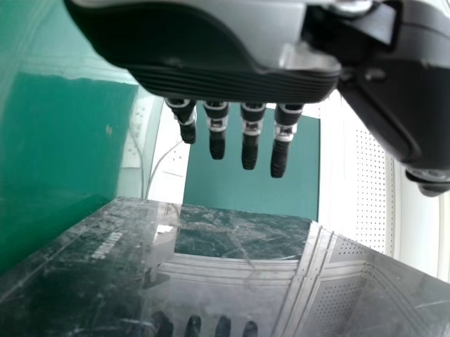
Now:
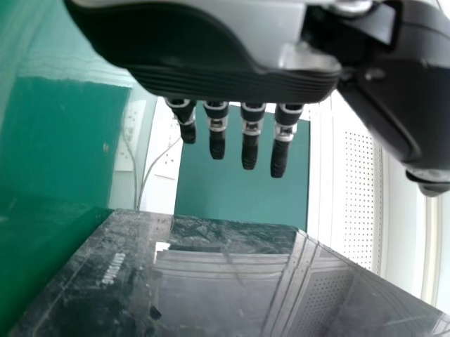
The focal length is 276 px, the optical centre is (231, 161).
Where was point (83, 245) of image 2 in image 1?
[78, 223]
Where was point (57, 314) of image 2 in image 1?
[33, 284]
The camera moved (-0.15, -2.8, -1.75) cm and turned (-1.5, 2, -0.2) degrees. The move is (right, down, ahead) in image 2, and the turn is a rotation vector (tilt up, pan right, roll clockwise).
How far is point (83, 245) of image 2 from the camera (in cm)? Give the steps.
Same point in image 1: (78, 223)
Lens distortion: too large to triangulate
Estimated depth ≈ 21.2 cm
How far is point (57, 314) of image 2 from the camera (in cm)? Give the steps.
Same point in image 1: (33, 284)
Lens distortion: too large to triangulate
Estimated depth ≈ 11.4 cm
